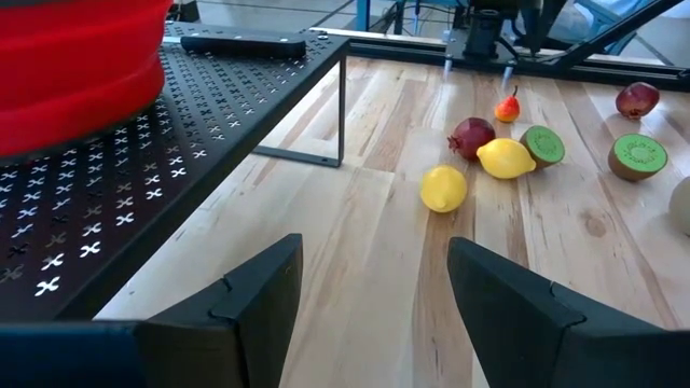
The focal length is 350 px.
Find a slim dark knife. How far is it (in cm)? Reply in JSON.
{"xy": [252, 46], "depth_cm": 27.7}
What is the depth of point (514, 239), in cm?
31.4
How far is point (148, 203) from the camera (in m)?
0.14
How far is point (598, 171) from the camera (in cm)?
40.0
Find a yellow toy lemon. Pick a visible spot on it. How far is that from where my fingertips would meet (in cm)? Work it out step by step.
Where the fingertips would meet: at (379, 258), depth ≈ 11.0 cm
Yellow toy lemon: at (444, 183), depth ≈ 32.4 cm
Forward = object depth - fingertip depth = 32.4 - 11.0 = 21.4 cm
Right of the fingertips ≈ 8.0 cm
Down from the fingertips ≈ -3.2 cm
Total distance = √(forward² + right² + down²) = √(21.4² + 8.0² + (-3.2)²) = 23.1 cm
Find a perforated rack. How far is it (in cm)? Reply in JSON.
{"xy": [97, 201], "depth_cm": 14.2}
